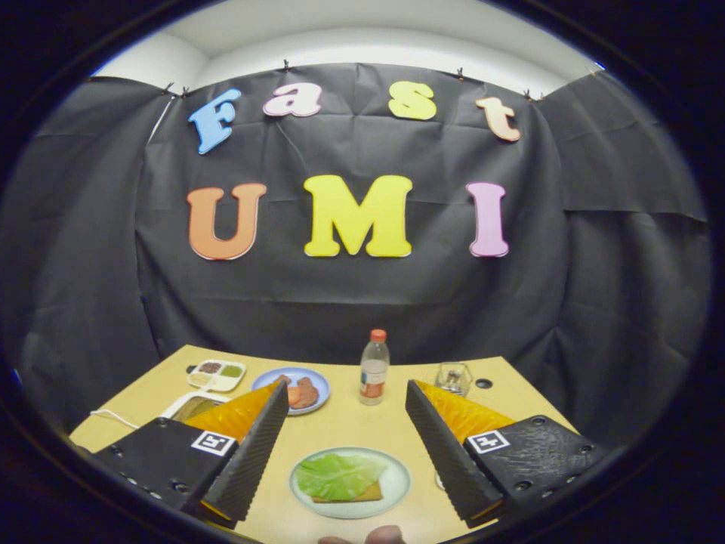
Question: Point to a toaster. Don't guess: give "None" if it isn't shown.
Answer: None

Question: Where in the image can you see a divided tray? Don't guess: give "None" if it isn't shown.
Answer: (217, 374)

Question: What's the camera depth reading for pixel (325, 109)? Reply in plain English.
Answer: Roughly 712 millimetres from the viewpoint.

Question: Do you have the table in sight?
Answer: Yes

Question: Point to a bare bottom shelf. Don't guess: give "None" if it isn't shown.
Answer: None

